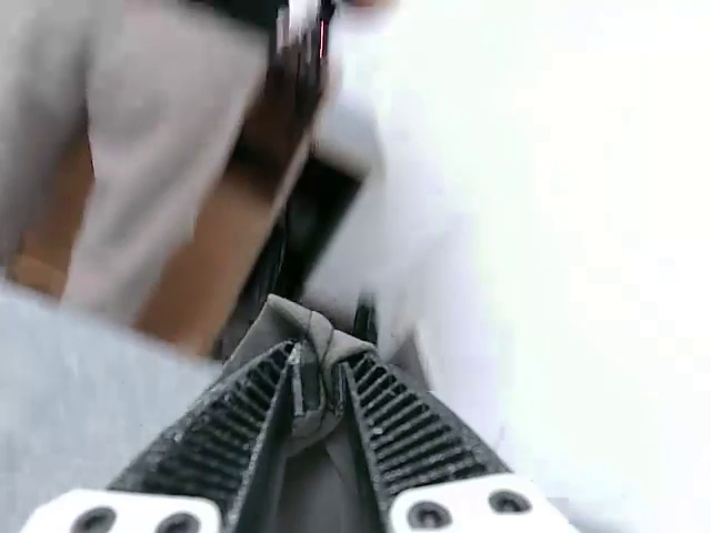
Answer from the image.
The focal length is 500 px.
pixel (589, 154) depth estimate: 35.0 inches
depth reading for pixel (699, 308): 27.5 inches
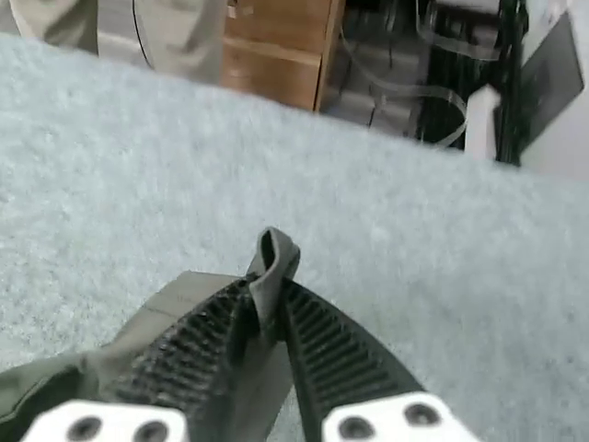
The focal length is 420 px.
pixel (352, 151) depth estimate: 15.8 inches
depth reading for pixel (474, 168): 15.4 inches
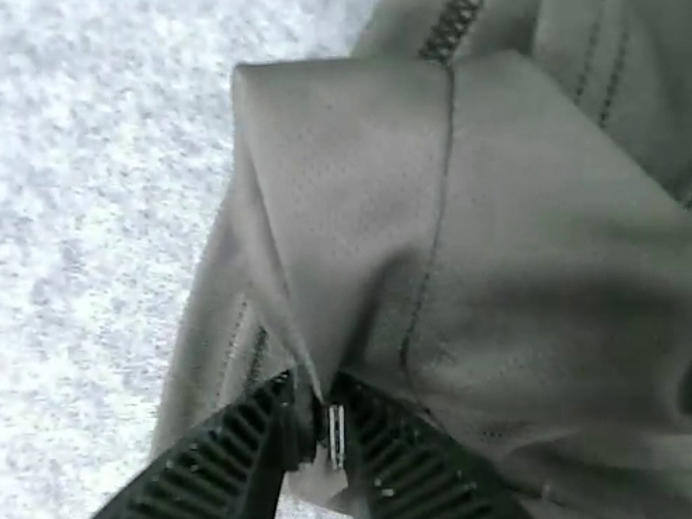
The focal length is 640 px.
pixel (112, 348) depth estimate: 6.0 inches
depth reading for pixel (233, 10): 5.2 inches
